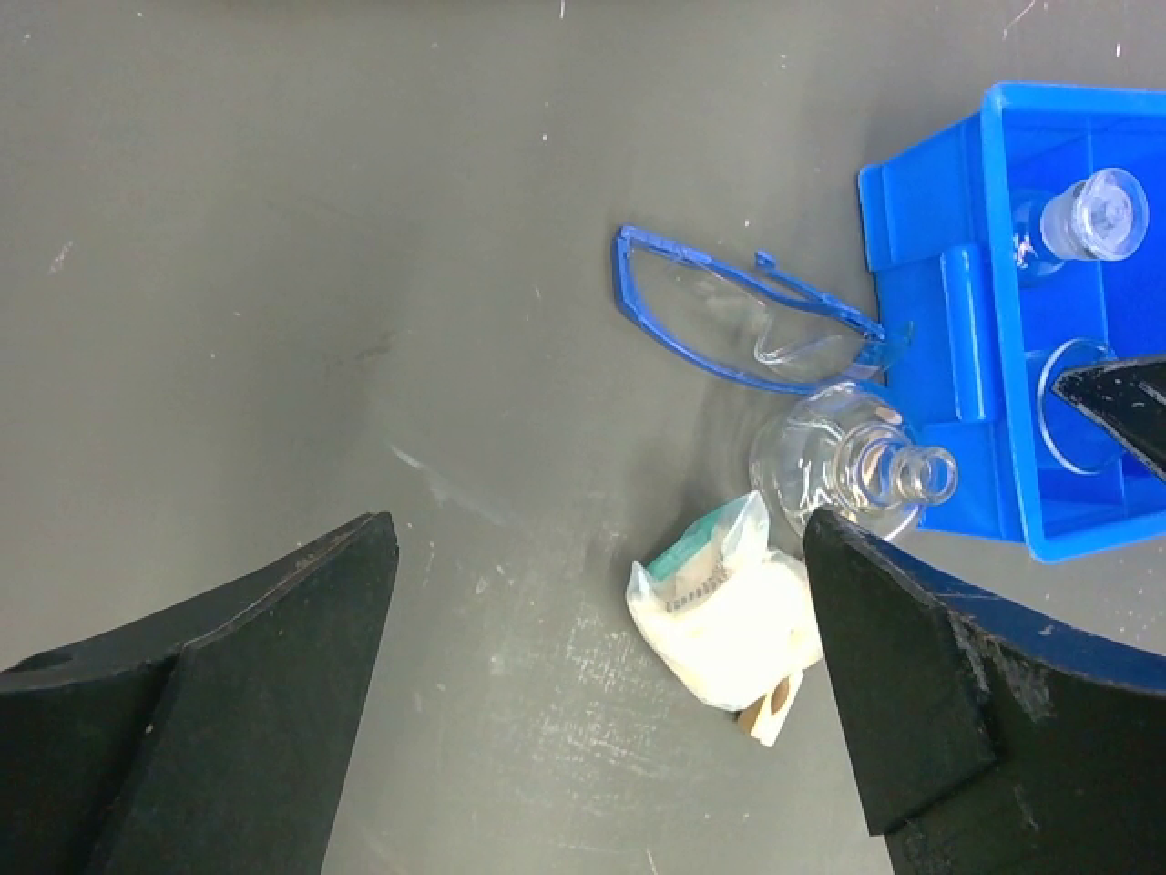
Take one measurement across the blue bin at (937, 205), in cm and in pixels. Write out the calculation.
Real size ≈ 18.9 cm
Edges: (1012, 84), (1012, 540)
Size in pixels = 540 − 84 = 456 px
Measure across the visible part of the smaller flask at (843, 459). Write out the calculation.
Real size ≈ 7.2 cm
Edges: (800, 401), (898, 533)
Size in pixels = √((898 − 800)² + (533 − 401)²) = 164 px
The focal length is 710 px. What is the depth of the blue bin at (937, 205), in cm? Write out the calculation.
Distance = focal length × real size / size in pixels = 710 × 18.9 / 456 = 29.4 cm
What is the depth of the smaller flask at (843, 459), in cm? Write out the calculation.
Distance = focal length × real size / size in pixels = 710 × 7.2 / 164 = 31.2 cm
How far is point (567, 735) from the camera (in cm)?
31.3
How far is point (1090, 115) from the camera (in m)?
0.310
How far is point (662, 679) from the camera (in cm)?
32.8
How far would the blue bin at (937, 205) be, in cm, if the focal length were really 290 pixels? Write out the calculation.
Distance = focal length × real size / size in pixels = 290 × 18.9 / 456 = 12.0 cm
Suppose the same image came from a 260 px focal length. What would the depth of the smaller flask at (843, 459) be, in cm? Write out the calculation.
Distance = focal length × real size / size in pixels = 260 × 7.2 / 164 = 11.4 cm
